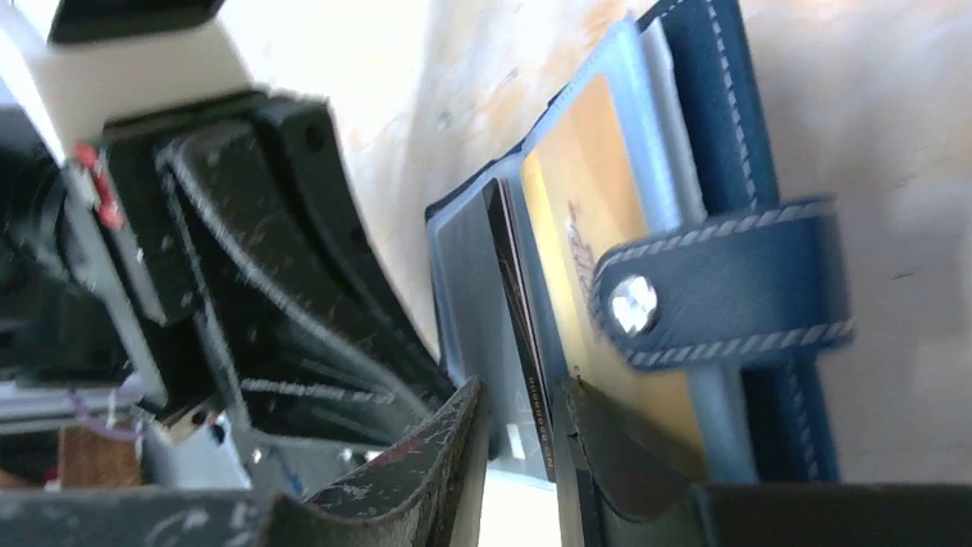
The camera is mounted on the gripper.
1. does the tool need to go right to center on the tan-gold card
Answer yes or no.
Yes
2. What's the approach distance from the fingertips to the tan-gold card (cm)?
1.2 centimeters
